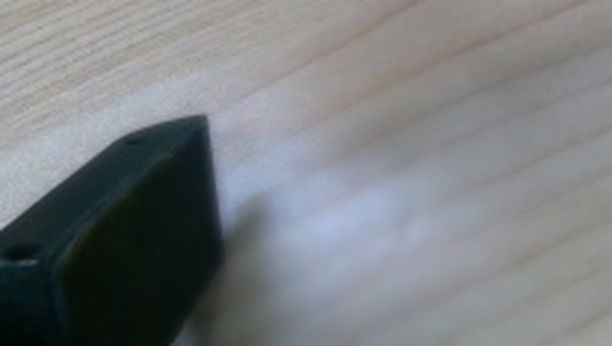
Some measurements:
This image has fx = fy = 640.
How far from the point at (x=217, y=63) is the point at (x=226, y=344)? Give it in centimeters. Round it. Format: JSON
{"answer_cm": 7}
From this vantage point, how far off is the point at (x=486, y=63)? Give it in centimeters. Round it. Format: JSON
{"answer_cm": 15}
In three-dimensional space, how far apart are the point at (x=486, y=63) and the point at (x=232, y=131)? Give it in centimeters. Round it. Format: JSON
{"answer_cm": 6}
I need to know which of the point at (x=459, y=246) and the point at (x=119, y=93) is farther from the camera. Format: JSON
{"answer": "point at (x=119, y=93)"}
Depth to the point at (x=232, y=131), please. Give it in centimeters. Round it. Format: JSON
{"answer_cm": 15}
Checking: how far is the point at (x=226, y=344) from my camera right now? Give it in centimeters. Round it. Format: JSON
{"answer_cm": 13}
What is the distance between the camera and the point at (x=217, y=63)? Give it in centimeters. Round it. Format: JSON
{"answer_cm": 16}
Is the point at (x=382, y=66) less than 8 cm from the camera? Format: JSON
{"answer": false}
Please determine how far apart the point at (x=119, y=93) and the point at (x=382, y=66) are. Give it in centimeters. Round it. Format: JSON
{"answer_cm": 6}
